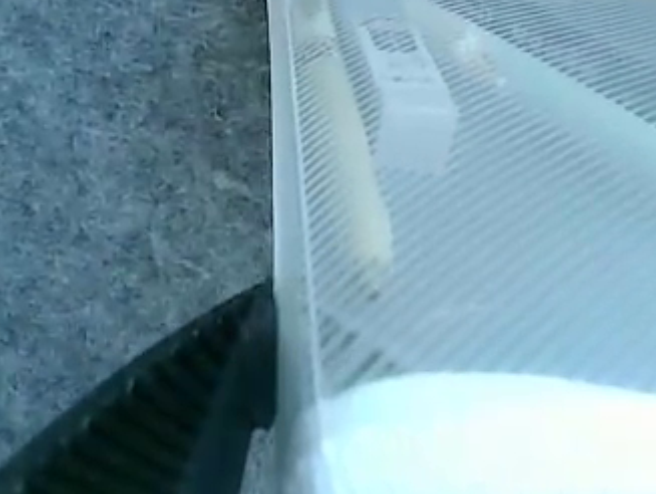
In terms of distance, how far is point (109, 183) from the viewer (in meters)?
0.256

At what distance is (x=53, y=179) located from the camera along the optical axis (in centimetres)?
25.3

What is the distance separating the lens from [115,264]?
10.04 inches

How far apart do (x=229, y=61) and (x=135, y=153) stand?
1.52 inches

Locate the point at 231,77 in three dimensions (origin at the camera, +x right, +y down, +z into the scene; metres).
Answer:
(-0.028, -0.050, 0.262)

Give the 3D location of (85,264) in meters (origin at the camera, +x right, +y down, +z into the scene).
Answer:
(-0.068, 0.005, 0.254)

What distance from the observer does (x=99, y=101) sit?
0.256 metres

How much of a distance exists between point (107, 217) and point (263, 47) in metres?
0.068

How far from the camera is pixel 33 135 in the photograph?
0.828ft

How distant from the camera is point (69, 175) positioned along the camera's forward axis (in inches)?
9.99

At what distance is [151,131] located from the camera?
0.258 meters

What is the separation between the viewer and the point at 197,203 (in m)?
0.259
